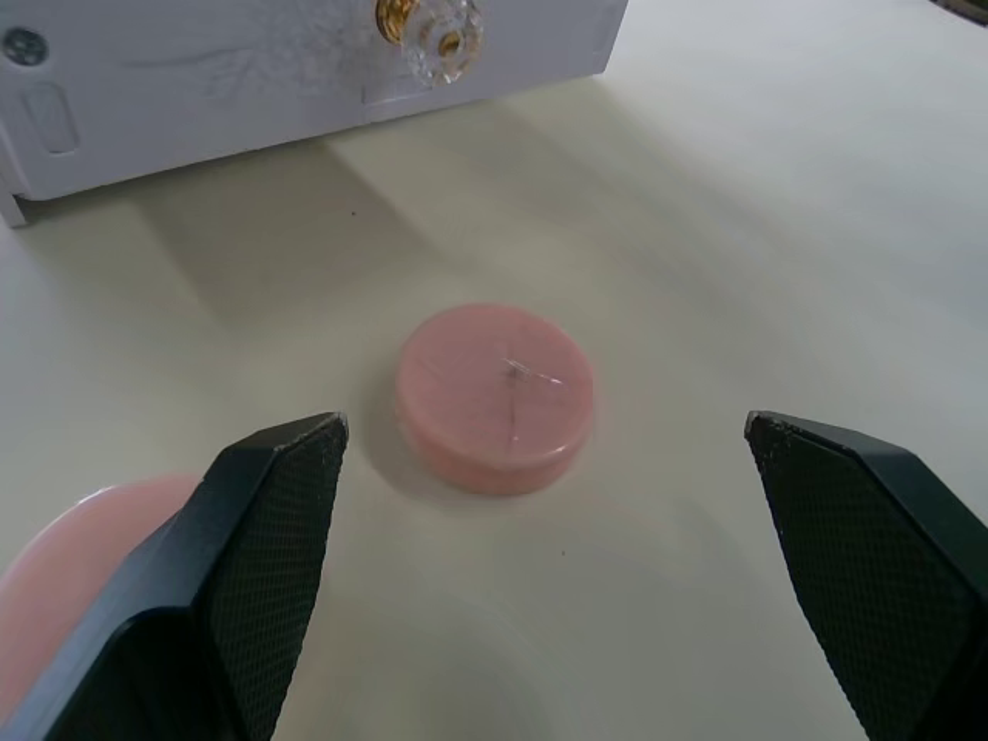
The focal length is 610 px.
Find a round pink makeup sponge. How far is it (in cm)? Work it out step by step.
Position in the image: (496, 385)
Edges: (397, 399), (592, 399)
Apparent size = 592 − 397 = 195 px
True size ≈ 5.1 cm
Depth = focal length × true size ÷ apparent size = 610 × 5.1 ÷ 195 = 16.0 cm
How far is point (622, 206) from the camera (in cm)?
25.2
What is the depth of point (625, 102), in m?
0.308
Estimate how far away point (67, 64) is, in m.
0.156
